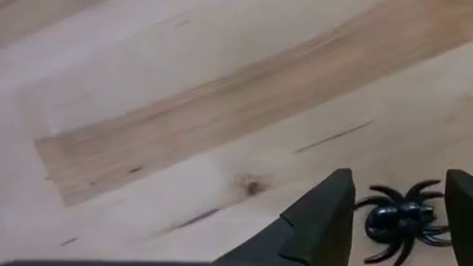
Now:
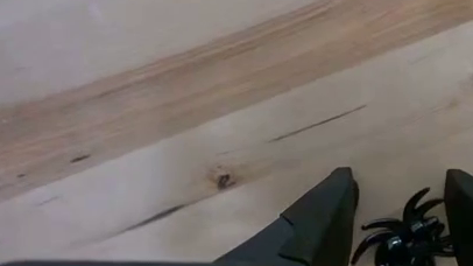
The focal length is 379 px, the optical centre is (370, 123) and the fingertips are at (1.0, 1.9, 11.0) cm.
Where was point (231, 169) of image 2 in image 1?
[259, 177]
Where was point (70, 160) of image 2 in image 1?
[128, 171]
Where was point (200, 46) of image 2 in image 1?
[229, 74]
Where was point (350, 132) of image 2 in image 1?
[361, 144]
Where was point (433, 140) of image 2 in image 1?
[435, 149]
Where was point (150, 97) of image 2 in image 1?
[190, 118]
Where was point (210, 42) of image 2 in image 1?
[238, 70]
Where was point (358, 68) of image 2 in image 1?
[366, 88]
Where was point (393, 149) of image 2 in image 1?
[399, 157]
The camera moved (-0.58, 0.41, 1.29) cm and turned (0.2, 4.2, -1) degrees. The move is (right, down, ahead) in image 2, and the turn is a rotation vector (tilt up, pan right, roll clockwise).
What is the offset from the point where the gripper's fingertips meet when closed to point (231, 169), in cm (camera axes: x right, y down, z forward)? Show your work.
Same point in image 1: (259, 177)
Lens distortion: small
With the camera's turn undone = (259, 177) rotated by (-0.2, -4.2, 1) degrees = (227, 177)
Shift in y = 177 - 169 = 8 px, too small to triangulate
Depth by eye ≈ 9.7 cm
Right of the camera = (x - centre x) × depth / focal length = (231 - 370) × 9.7 / 379 = -3.6 cm
Down from the camera = (y - centre y) × depth / focal length = (169 - 123) × 9.7 / 379 = 1.2 cm
From the fingertips = (right, down, depth) - fingertips = (-3.6, 1.2, 9.7) - (1.0, 1.9, 11.0) = (-4.6, -0.7, -1.3) cm
Is that point where the fingertips would close? maybe
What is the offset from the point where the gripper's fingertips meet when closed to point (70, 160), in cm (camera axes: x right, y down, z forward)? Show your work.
Same point in image 1: (128, 171)
Lens distortion: small
With the camera's turn undone = (128, 171) rotated by (-0.2, -4.2, 1) degrees = (86, 170)
Shift in x = 86 - 70 = 16 px
Pixels from centre = 86 - 370 = -284 px
Depth = (focal length × move right - pixels from centre × move ahead) / shift = (379 × (-0.58) - (-284) × 1.29) / 16 = (-219.82 - (-366.36)) / 16 = 146.54 / 16 = 9.2 cm
Right of the camera = (x - centre x) × depth / focal length = (70 - 370) × 9.2 / 379 = -7.3 cm
Down from the camera = (y - centre y) × depth / focal length = (160 - 123) × 9.2 / 379 = 0.9 cm
From the fingertips = (right, down, depth) - fingertips = (-7.3, 0.9, 9.2) - (1.0, 1.9, 11.0) = (-8.3, -1.0, -1.8) cm
Is that point where the fingertips would close? no
